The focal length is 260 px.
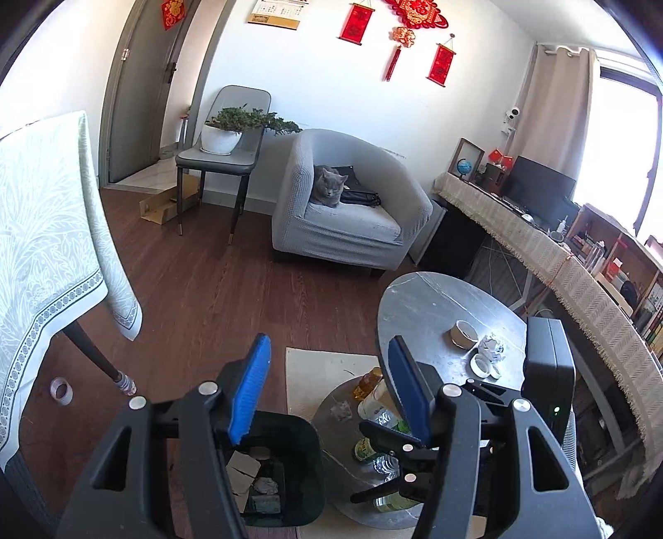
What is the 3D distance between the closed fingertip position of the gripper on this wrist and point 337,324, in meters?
0.957

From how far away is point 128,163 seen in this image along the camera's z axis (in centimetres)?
157.4

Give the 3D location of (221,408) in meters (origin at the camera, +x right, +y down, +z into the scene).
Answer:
(-0.039, 0.048, 0.076)

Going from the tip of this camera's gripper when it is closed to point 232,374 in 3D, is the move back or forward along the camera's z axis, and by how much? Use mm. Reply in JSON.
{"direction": "back", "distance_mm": 36}

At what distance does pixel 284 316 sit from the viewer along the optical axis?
3.315ft

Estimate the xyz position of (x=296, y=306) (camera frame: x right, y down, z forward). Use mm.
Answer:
(-140, 138, 1082)

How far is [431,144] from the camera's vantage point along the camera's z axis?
1.517 m

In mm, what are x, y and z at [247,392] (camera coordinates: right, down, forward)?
(-33, 48, 91)

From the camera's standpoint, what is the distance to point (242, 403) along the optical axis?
0.276 feet

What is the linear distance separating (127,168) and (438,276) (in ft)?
8.145

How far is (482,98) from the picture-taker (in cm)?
128.2

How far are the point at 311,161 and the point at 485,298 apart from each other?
0.843 m

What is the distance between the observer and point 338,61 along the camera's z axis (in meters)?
1.150

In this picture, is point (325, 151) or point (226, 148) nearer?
point (226, 148)

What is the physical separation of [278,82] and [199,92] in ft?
1.668

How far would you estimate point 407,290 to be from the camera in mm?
432

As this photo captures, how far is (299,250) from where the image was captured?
119.0 centimetres

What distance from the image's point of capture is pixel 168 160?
214.6cm

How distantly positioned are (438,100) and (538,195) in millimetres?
934

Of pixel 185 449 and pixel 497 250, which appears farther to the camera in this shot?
pixel 497 250

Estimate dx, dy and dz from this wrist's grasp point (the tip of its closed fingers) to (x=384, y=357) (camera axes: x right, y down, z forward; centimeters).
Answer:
(6.6, 6.5, 16.0)

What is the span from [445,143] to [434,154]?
0.126 metres

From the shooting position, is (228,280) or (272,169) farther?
(272,169)

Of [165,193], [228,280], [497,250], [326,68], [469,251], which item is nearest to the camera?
[228,280]

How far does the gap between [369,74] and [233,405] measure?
1745 mm

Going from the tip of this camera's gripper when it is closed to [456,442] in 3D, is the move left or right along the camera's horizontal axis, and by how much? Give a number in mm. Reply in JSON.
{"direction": "right", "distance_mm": 38}

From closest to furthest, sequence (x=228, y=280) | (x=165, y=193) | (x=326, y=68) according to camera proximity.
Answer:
(x=228, y=280) < (x=326, y=68) < (x=165, y=193)
